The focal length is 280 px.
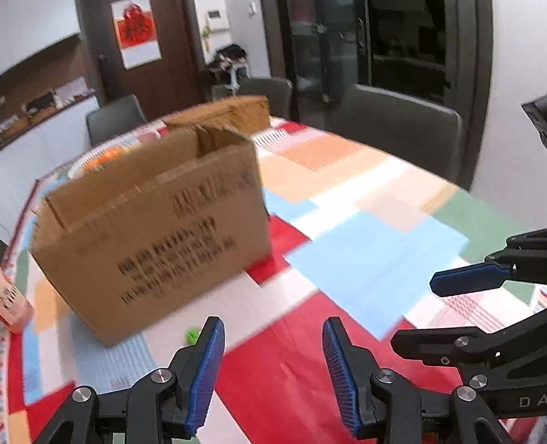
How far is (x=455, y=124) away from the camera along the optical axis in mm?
507

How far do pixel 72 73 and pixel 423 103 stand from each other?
230.1 cm

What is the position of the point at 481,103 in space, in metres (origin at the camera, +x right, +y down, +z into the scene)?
(0.879, -0.540, 0.864)

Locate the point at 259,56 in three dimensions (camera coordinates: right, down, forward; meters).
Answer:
(-0.107, -1.343, 1.964)

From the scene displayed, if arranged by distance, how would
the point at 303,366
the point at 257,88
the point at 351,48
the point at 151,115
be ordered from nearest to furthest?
the point at 303,366 < the point at 257,88 < the point at 351,48 < the point at 151,115

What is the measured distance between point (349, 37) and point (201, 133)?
1.51 metres

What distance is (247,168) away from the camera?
0.26 m

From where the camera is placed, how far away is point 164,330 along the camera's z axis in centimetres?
27.6

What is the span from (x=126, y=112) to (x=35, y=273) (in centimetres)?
147.6

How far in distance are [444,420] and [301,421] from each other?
173 mm

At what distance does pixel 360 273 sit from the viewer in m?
0.31

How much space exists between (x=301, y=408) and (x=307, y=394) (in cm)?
1.5

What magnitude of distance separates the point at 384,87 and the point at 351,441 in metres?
2.17

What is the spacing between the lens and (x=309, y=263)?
0.33 meters

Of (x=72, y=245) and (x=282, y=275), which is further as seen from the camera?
(x=282, y=275)

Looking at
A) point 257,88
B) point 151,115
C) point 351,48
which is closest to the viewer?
point 257,88

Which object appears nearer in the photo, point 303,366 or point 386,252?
point 303,366

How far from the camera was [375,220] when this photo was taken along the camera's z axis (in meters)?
0.39

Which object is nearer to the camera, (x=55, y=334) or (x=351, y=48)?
(x=55, y=334)

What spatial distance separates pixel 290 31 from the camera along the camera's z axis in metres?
1.70

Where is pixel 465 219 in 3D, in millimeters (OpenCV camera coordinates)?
(305, -12, 368)

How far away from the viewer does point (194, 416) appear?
6.2 centimetres

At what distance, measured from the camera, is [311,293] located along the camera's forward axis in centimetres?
29.7
